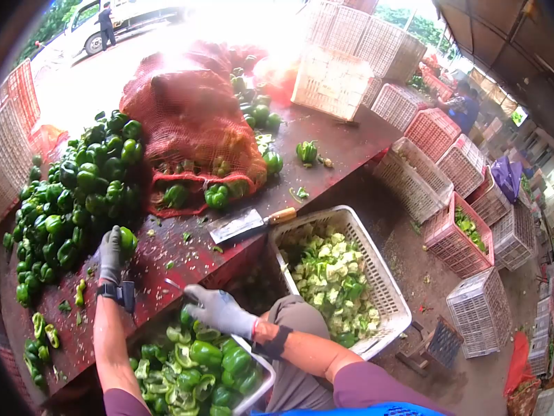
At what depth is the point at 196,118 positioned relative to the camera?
1.878 ft

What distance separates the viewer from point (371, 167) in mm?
1201

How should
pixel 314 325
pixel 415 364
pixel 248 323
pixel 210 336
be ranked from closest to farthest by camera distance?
1. pixel 248 323
2. pixel 314 325
3. pixel 210 336
4. pixel 415 364

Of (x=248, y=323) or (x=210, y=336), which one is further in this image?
(x=210, y=336)

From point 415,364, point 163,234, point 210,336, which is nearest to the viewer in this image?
point 210,336

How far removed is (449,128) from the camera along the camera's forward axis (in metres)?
1.13

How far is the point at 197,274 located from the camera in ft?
1.69

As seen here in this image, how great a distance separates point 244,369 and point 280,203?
1.647 feet

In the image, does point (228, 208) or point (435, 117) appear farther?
point (435, 117)

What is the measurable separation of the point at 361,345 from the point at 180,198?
2.597 ft

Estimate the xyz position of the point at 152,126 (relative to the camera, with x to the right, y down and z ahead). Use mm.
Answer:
(-391, -255, 548)

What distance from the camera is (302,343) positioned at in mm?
335

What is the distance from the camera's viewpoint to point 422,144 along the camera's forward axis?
127.7 centimetres

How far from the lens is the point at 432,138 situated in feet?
3.94

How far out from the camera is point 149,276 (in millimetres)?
489

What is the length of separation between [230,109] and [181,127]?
0.16 m

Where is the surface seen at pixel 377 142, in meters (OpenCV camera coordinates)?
(0.525, -0.357, 1.011)

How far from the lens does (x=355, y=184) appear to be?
1.18 m

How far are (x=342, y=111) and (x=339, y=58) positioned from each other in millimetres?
520

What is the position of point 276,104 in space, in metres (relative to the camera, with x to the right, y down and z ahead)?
(-0.012, -0.531, 1.012)

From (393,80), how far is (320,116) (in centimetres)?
92.5

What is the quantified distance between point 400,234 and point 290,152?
814mm
